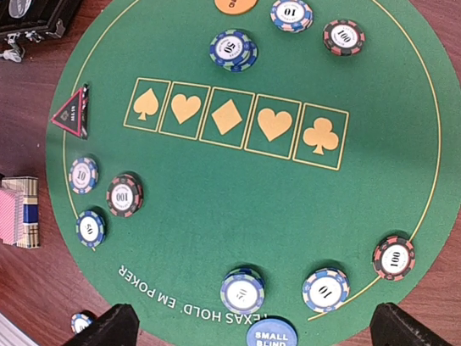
**how much do we shift the wrist sideways to center the fingers on the red triangular marker**
left by 21.1 cm

**How much farther forward along the gripper's pointing direction is the red triangular marker than the fingertips?**
about 22.7 cm

**In the gripper frame, how far must I translate up or down so I'm aligned with the red triangular marker?**
up by 3.1 cm

